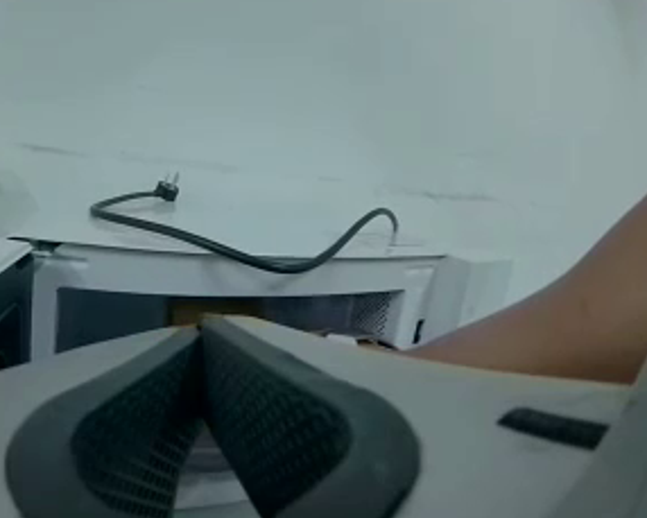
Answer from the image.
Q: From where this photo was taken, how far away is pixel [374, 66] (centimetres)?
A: 62
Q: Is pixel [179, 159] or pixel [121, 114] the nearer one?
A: pixel [121, 114]
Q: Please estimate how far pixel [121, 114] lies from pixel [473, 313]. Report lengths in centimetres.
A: 50
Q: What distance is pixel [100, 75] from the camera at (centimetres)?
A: 37
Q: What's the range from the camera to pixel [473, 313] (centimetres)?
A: 35
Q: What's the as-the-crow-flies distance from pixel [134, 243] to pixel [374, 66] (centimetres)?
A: 61
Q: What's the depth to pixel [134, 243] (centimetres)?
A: 20
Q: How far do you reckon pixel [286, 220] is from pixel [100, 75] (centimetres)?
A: 39
